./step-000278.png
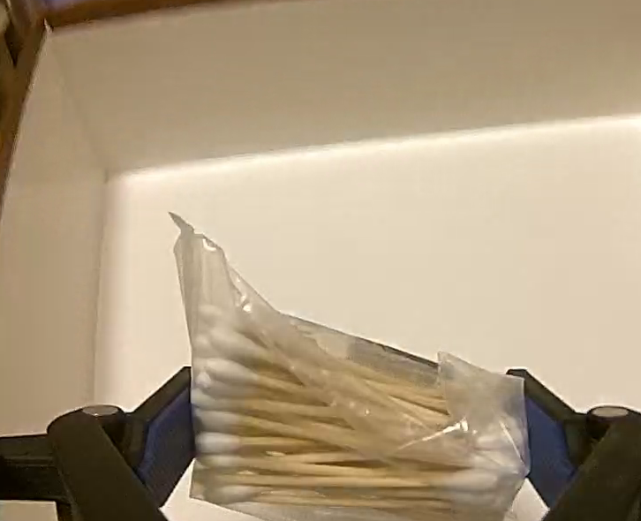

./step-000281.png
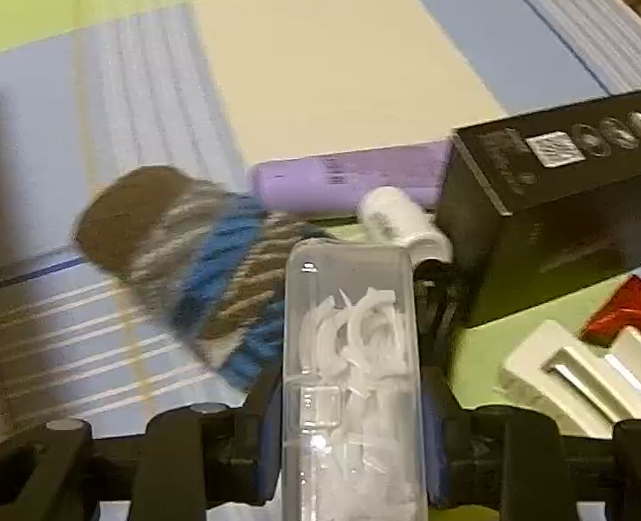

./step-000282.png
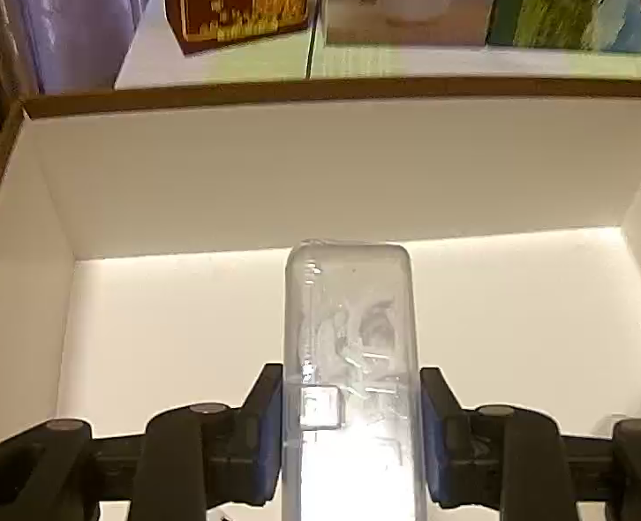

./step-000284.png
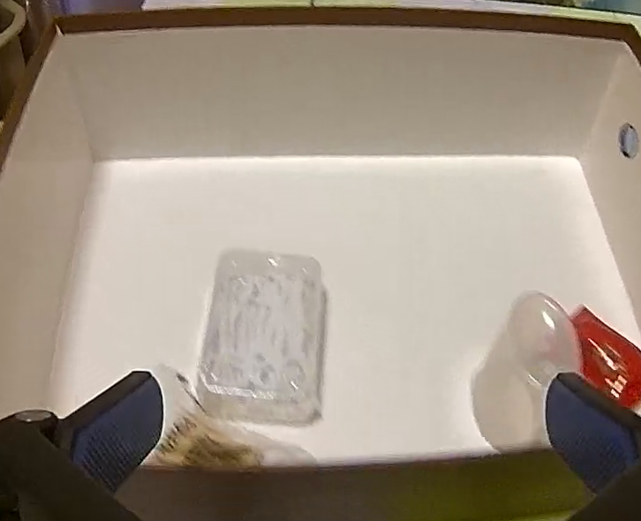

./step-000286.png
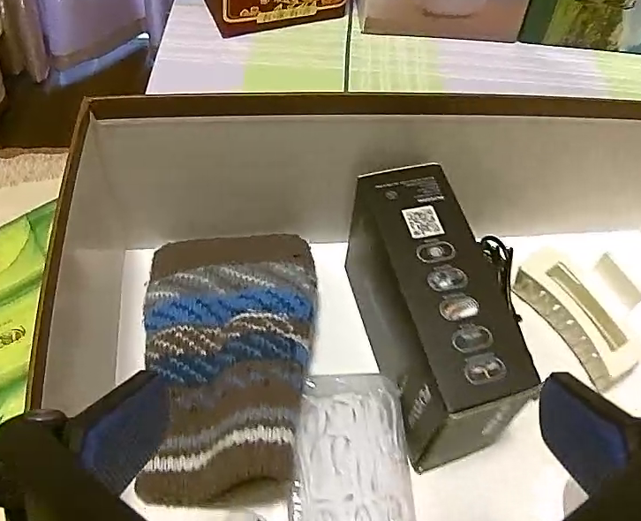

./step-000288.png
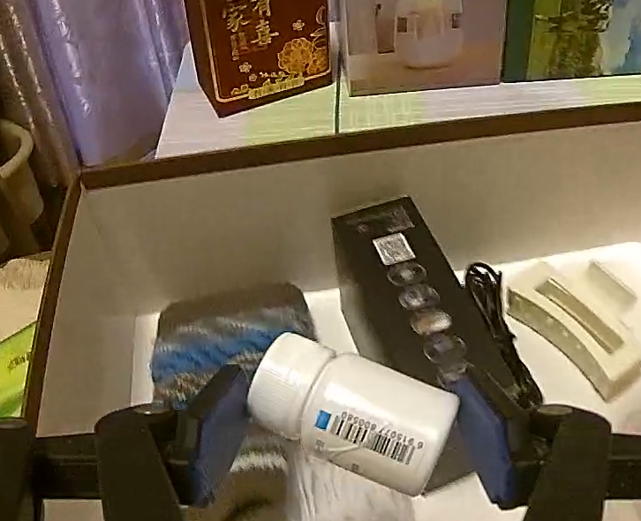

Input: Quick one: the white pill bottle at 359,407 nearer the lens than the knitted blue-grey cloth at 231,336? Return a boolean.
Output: True
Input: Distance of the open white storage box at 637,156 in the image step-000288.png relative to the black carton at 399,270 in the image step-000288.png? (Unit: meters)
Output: 0.168 m
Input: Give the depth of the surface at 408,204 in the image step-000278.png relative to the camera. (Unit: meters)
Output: 0.340 m
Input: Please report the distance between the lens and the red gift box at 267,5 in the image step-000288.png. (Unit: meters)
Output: 0.487 m
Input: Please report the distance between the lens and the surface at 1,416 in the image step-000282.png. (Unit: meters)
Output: 0.234 m
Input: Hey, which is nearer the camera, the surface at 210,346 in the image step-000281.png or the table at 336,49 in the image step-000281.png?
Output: The surface at 210,346 in the image step-000281.png
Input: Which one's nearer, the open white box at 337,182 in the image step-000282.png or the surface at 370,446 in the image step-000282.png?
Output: The surface at 370,446 in the image step-000282.png
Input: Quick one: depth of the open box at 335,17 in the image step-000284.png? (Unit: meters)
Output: 0.343 m
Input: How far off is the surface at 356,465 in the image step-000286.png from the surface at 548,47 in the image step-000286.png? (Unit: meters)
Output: 0.408 m
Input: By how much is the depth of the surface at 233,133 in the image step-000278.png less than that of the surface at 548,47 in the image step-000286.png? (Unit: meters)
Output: 0.184 m
